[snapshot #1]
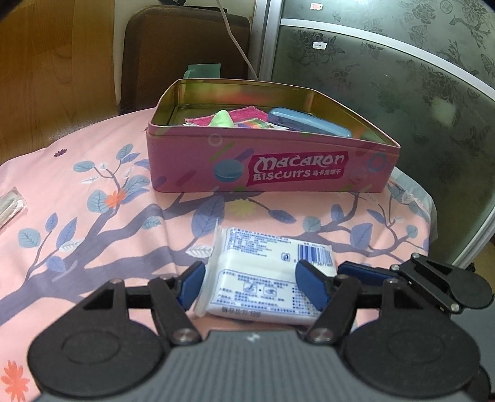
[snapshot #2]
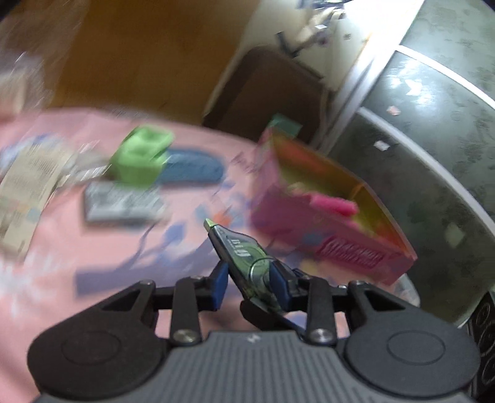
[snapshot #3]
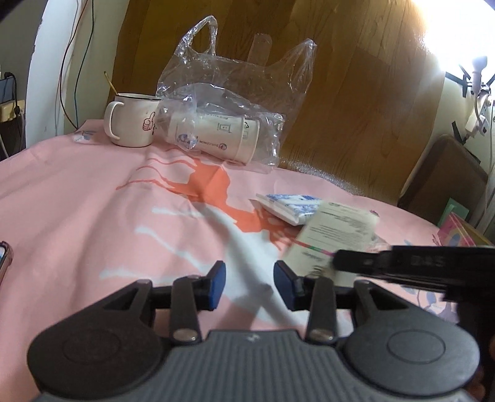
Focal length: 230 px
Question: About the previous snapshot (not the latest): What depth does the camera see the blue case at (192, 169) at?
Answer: 284 millimetres

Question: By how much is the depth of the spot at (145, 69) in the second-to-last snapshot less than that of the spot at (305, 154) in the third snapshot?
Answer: 123 millimetres

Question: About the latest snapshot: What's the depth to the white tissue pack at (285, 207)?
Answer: 252 millimetres

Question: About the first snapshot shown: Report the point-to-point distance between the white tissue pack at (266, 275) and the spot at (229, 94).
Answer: 416 millimetres

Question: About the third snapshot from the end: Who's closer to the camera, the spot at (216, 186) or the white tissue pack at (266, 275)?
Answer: the white tissue pack at (266, 275)

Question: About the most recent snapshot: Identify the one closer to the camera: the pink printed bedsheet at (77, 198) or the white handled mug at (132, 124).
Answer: the pink printed bedsheet

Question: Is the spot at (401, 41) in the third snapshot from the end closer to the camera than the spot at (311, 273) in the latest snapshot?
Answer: no

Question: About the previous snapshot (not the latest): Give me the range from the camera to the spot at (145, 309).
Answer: 72 millimetres

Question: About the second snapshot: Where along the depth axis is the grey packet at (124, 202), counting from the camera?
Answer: 195 millimetres

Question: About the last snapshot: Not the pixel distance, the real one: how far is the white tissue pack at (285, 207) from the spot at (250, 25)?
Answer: 365 millimetres

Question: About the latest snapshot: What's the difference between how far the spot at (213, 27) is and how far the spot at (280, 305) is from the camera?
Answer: 183 millimetres

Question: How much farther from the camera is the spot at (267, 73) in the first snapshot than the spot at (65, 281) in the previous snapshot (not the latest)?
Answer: 466 millimetres

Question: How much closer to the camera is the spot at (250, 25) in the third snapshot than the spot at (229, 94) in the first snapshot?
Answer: 109 millimetres

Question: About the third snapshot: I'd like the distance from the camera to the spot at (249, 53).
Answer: 358 millimetres

